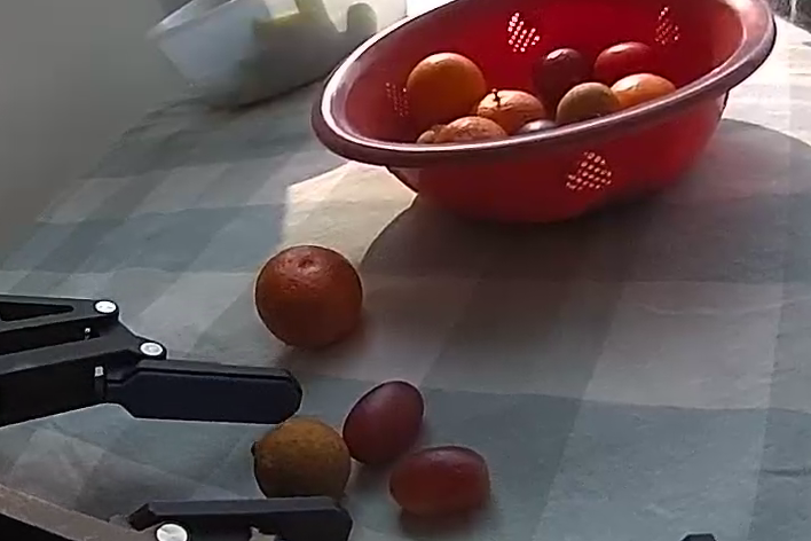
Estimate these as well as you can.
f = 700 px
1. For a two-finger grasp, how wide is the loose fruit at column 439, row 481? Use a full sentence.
Edge to edge, the loose fruit at column 439, row 481 spans 18 millimeters.
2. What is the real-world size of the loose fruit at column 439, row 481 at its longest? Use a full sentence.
A ruler laid along the loose fruit at column 439, row 481 would read about 26 millimeters.
